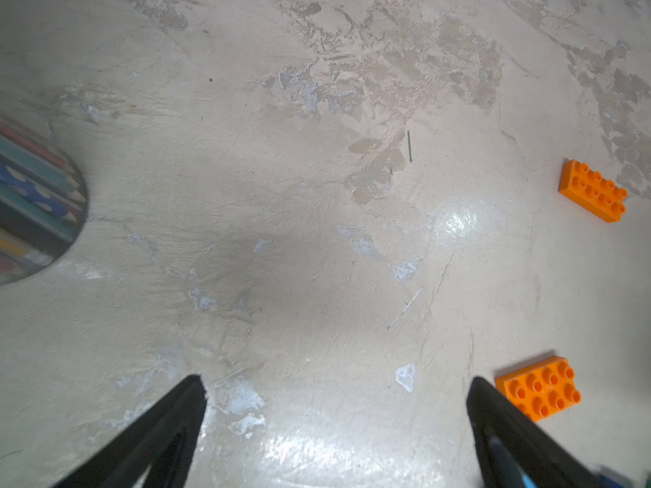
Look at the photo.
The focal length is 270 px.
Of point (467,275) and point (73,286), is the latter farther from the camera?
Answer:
Nope.
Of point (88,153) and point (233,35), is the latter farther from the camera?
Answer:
Yep.
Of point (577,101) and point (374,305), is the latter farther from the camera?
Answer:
Nope.
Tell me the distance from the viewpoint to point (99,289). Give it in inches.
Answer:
6.6 in.
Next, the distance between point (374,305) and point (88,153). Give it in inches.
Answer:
8.2 in.
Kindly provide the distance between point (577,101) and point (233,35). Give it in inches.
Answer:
13.4 in.
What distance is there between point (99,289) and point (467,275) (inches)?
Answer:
9.8 in.
